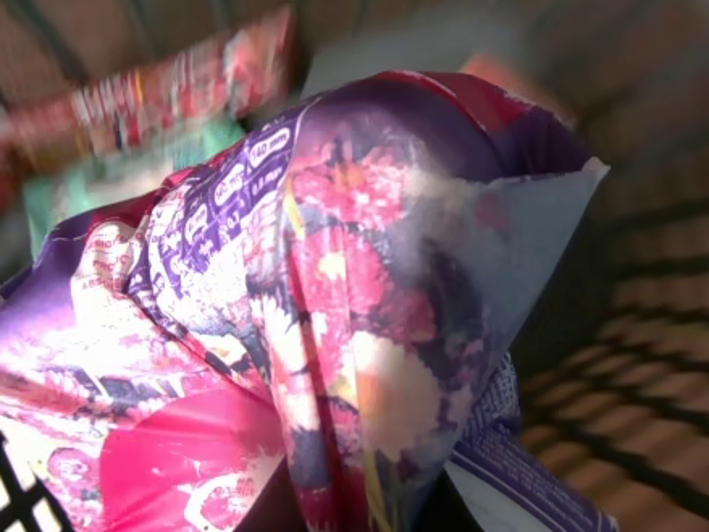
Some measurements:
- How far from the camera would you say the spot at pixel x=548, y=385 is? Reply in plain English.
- Around 290 mm.
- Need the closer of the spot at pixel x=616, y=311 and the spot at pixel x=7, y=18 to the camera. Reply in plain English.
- The spot at pixel x=7, y=18 is the nearer one.
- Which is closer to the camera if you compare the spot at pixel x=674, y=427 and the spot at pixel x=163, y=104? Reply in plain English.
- The closer one is the spot at pixel x=674, y=427.
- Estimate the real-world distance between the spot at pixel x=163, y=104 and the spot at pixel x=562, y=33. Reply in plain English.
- roughly 225 mm
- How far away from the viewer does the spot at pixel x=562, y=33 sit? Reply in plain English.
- I'd estimate 301 mm.
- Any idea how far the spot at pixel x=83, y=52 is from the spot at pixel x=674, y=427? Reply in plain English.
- Just about 289 mm.
